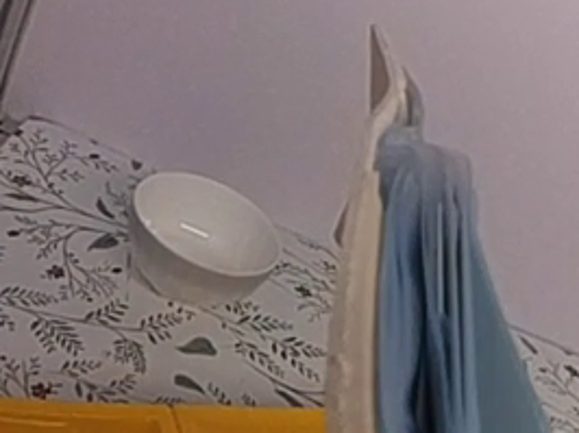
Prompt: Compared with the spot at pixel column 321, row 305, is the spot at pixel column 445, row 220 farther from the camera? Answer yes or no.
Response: no

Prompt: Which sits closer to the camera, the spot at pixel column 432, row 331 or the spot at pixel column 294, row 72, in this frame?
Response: the spot at pixel column 432, row 331

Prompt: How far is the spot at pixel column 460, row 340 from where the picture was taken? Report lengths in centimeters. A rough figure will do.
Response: 9 centimeters

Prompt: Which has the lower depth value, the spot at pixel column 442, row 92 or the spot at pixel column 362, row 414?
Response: the spot at pixel column 362, row 414

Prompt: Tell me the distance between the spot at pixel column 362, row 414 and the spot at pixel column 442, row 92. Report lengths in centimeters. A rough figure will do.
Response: 60 centimeters

